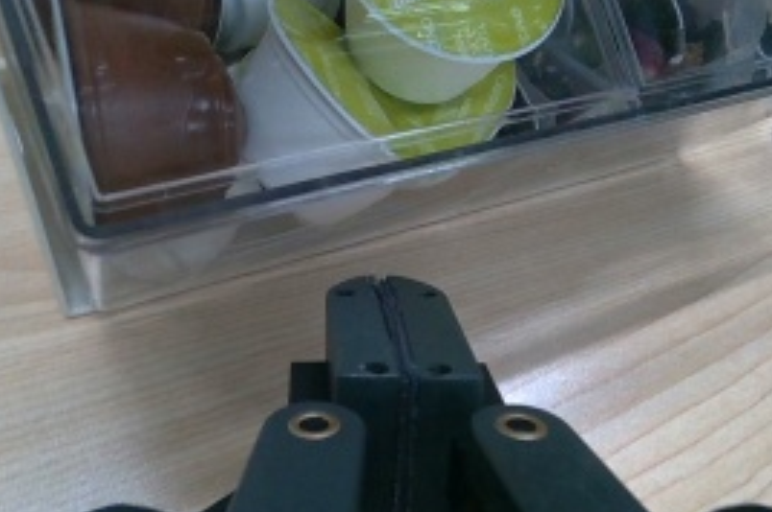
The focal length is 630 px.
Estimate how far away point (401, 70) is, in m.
0.14
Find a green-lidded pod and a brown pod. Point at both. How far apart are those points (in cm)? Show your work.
Green-lidded pod: at (450, 38), depth ≈ 13.1 cm
Brown pod: at (148, 93), depth ≈ 11.3 cm
Gap across the image ≈ 6.1 cm
Depth gap = 13.1 − 11.3 = 1.8 cm
Distance = √(gap across the image² + depth gap²) = √(6.1² + 1.8²) = 6.4 cm
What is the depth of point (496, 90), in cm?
15.3
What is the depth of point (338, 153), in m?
0.12
